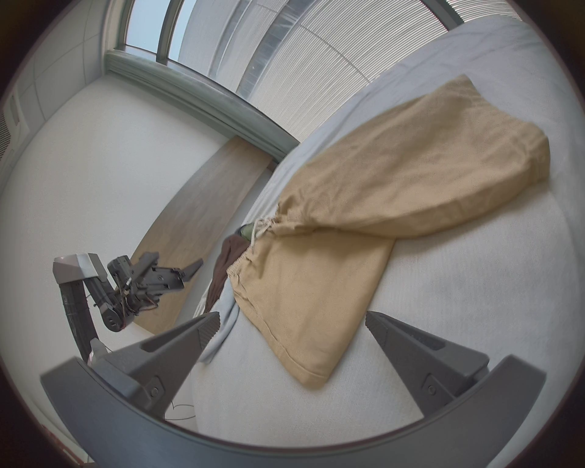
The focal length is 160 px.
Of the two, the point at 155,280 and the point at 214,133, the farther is the point at 214,133.
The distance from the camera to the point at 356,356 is 9.2cm.
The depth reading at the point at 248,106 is 99.6cm.
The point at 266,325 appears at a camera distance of 19.3cm.
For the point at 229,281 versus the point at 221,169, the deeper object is the point at 221,169.
